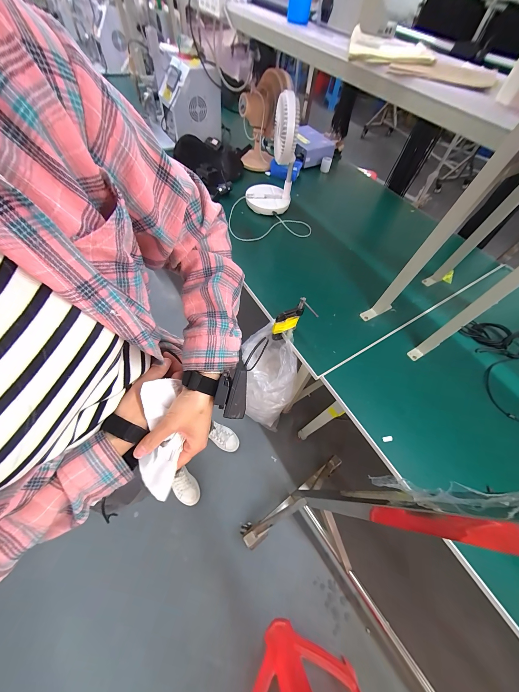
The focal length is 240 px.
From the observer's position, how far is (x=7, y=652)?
38.66 inches

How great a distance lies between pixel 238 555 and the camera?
44.62 inches

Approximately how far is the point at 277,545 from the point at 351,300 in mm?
1164

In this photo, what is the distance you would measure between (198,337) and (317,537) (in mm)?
1252

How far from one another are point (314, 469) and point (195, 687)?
85.2 cm

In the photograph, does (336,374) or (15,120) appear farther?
(336,374)

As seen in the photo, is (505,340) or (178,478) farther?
(178,478)

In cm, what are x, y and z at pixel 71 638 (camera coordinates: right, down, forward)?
(-81.3, 126.3, 102.9)

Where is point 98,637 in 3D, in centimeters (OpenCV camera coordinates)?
(-69.9, 126.4, 103.4)

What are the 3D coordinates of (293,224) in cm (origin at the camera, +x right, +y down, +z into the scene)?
(14.5, -51.2, 100.9)

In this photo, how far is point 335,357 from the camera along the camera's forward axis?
70.1 cm

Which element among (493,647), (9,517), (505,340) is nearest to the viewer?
(9,517)

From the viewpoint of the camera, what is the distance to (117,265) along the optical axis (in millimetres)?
218

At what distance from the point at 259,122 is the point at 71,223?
135.4 centimetres

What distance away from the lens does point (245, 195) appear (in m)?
1.037

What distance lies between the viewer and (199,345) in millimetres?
314

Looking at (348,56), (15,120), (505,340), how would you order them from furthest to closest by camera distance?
(505,340)
(348,56)
(15,120)

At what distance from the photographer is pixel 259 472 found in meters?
1.185

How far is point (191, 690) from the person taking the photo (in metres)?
0.847

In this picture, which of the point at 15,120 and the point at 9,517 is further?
the point at 9,517

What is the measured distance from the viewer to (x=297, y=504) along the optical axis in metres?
0.892

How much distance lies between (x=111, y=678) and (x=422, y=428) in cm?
153.7

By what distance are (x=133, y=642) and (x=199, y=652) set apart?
312mm
